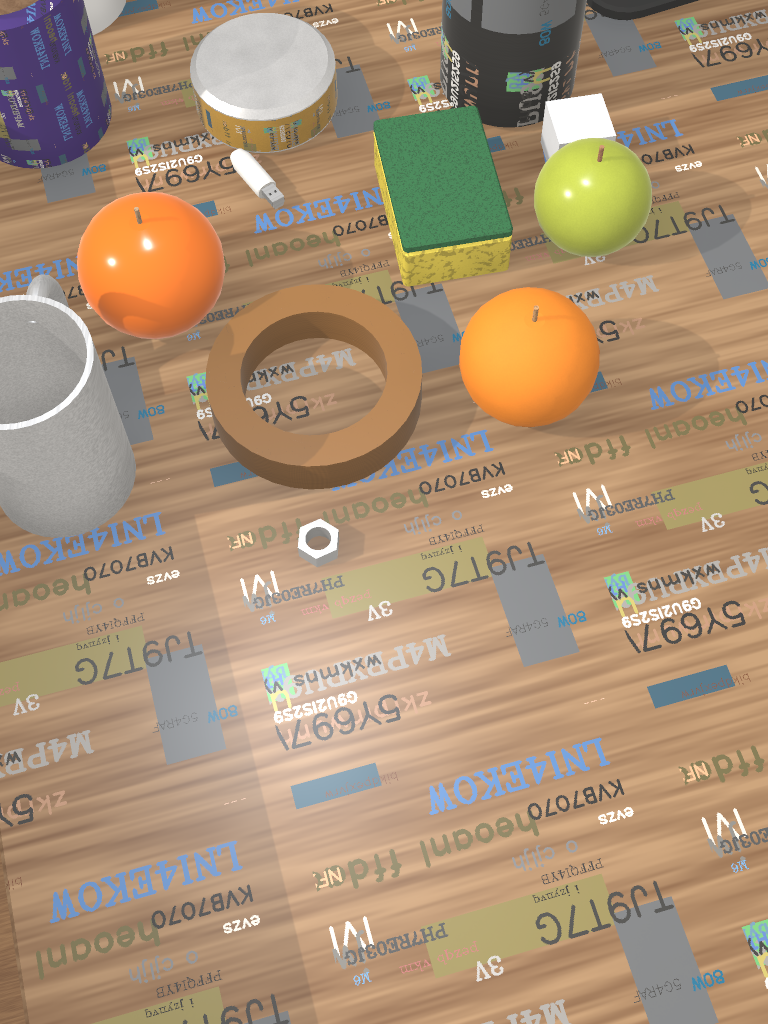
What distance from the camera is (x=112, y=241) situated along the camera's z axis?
0.673 m

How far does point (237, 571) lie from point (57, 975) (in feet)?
0.667

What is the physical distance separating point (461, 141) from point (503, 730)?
13.02 inches

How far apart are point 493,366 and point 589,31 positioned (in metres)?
0.299

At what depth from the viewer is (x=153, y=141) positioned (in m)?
0.794

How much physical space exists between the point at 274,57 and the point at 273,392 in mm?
211

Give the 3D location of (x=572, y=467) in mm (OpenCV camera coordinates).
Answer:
(97, -23, 687)

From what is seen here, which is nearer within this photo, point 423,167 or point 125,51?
point 423,167

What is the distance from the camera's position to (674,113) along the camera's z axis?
798 mm

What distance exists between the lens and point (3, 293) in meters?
0.744

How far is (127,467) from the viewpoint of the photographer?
671mm

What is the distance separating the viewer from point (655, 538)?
668 millimetres

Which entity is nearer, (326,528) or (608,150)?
(326,528)

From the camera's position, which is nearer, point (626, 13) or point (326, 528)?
point (326, 528)

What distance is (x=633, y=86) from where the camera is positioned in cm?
80.9

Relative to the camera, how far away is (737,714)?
2.050 ft

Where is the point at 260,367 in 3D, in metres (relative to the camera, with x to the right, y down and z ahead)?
(-0.067, -0.078, 0.719)
